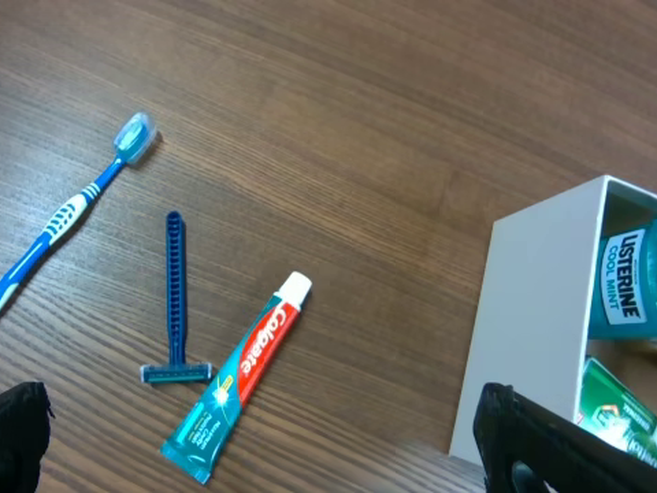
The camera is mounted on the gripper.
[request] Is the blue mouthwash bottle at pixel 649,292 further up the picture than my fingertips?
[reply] Yes.
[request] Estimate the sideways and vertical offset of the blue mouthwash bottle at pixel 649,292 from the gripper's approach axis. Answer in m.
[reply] Right by 0.216 metres and down by 0.059 metres.
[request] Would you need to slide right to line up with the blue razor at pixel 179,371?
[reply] No.
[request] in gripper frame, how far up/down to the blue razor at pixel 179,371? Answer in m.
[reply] Down by 0.122 metres.
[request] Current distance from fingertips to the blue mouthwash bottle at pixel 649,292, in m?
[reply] 0.264 metres.
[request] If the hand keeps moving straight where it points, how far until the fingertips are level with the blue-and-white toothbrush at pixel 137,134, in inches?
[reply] 9.3 inches.
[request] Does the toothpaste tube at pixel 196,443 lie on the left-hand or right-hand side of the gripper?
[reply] Left.
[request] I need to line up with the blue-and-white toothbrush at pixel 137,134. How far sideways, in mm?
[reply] Left by 87 millimetres.
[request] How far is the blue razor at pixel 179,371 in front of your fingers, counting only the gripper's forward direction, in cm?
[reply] 14.8 centimetres.
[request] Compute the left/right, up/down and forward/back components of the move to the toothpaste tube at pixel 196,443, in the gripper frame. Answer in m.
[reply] Left by 0.042 metres, down by 0.157 metres and forward by 0.122 metres.
